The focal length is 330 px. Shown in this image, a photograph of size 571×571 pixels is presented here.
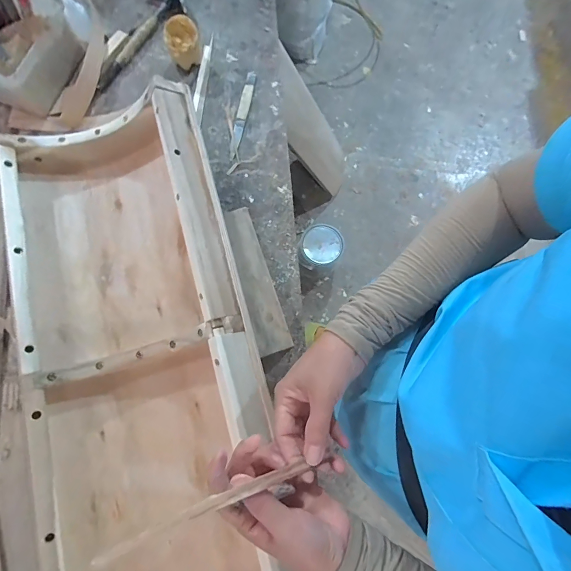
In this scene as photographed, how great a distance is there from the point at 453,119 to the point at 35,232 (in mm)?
1706

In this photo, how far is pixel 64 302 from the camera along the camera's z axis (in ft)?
1.544

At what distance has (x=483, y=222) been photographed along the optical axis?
30.6cm

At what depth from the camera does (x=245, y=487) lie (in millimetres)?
245

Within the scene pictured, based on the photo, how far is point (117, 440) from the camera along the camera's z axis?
449 mm

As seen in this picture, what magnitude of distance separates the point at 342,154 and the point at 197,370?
130.1cm

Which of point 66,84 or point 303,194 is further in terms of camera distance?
point 303,194

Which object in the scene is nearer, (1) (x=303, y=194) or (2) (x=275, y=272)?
(2) (x=275, y=272)

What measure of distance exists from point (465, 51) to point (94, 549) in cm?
222.3

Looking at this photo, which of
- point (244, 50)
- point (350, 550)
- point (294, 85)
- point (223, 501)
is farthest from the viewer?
point (294, 85)

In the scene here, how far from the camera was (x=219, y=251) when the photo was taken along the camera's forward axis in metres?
0.418

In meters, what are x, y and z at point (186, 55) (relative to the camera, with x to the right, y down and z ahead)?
(-0.166, -0.387, 0.563)

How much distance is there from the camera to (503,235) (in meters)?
0.309

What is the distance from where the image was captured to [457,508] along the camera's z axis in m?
0.214

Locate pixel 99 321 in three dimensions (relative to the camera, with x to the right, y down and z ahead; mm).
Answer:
(-267, 52, 481)

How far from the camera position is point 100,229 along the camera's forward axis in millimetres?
522

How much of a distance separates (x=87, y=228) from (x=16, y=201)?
9.1cm

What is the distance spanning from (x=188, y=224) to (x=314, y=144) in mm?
910

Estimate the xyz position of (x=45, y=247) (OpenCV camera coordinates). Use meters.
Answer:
(-0.354, -0.055, 0.494)

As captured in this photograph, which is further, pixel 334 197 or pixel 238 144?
pixel 334 197

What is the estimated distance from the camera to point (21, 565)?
1.370 ft

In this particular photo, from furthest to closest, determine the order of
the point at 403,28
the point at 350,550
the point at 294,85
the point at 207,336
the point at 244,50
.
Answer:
1. the point at 403,28
2. the point at 294,85
3. the point at 244,50
4. the point at 207,336
5. the point at 350,550

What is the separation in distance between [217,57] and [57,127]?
0.991 feet
